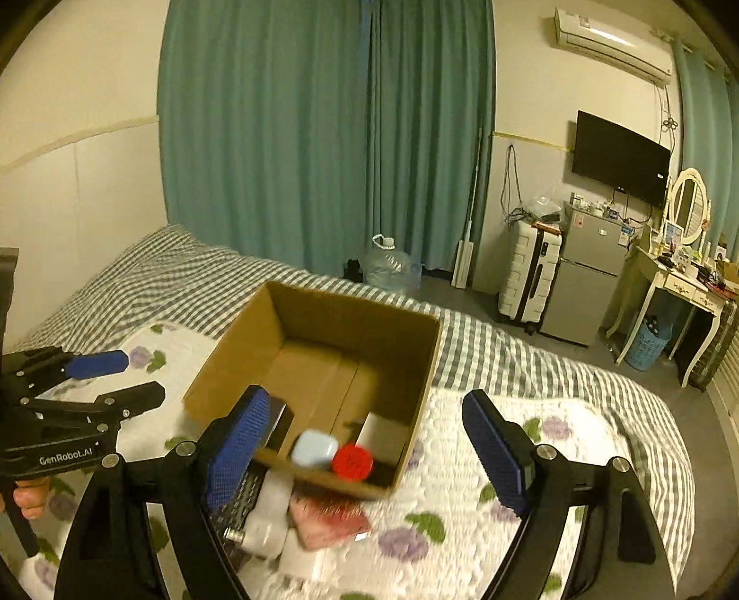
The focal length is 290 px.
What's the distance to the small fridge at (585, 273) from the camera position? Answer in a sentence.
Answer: In this image, the depth of the small fridge at (585, 273) is roughly 1.308m.
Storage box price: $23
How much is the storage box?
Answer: $23
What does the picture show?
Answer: Black grippers with blue pads reach toward an open cardboard box and small items on a bed, in a room with teal curtains, a fridge and a wall-mounted TV.
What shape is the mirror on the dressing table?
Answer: Oval
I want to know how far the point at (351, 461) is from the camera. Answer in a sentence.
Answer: The depth at the point at (351, 461) is 0.226m.
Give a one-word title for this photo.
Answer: Bedroom
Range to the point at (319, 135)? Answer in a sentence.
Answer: The point at (319, 135) has a depth from the camera of 1.506m.
